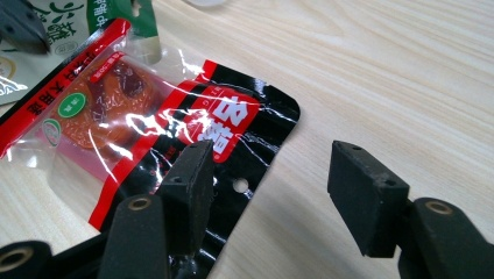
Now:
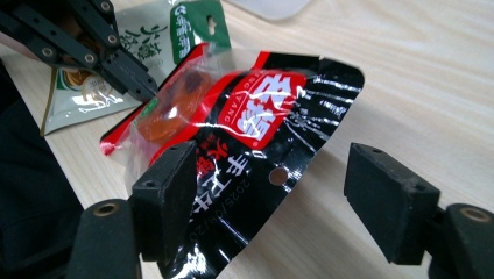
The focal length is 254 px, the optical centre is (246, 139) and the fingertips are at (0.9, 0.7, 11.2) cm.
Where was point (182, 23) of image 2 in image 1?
[101, 2]
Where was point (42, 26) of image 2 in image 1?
out of view
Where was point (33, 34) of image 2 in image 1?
out of view
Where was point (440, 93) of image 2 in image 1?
[354, 86]
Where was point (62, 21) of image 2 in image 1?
out of view
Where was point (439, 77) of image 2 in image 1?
[354, 71]
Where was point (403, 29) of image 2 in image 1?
[325, 24]
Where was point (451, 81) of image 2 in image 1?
[363, 75]
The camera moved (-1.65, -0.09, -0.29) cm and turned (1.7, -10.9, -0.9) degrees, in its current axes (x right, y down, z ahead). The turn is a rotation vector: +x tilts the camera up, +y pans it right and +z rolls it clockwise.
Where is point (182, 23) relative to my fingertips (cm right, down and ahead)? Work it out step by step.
Same point in image 1: (101, 2)
Lens distortion: small
With the camera's turn undone = (101, 2) rotated by (-1.7, 10.9, 0.9) degrees = (163, 20)
Shift in x = 163 - 182 = -19 px
Pixels from centre = 163 - 246 = -83 px
Depth = (focal length * move right - pixels from centre * move ahead) / shift = (254 * (-1.65) - (-83) * (-0.29)) / (-19) = (-419.1 - 24.07) / (-19) = -443.17 / (-19) = 23.3 cm
Right of the camera = (x - centre x) * depth / focal length = (182 - 246) * 23.3 / 254 = -5.9 cm
Down from the camera = (y - centre y) * depth / focal length = (23 - 139) * 23.3 / 254 = -10.6 cm
From the fingertips = (right, down, depth) - fingertips = (-5.9, -10.6, 23.3) - (0.9, 0.7, 11.2) = (-6.8, -11.3, 12.1) cm
Would closing now pinch that exact spot? no
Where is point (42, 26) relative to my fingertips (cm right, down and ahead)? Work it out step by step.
Same point in image 1: out of view, so can't triangulate
Estimated depth ~ 15.7 cm
Right of the camera = (x - centre x) * depth / focal length = (42 - 246) * 15.7 / 254 = -12.6 cm
Down from the camera = (y - centre y) * depth / focal length = (26 - 139) * 15.7 / 254 = -7.0 cm
From the fingertips = (right, down, depth) - fingertips = (-12.6, -7.0, 15.7) - (0.9, 0.7, 11.2) = (-13.5, -7.7, 4.5) cm
Would closing now pinch that exact spot? no
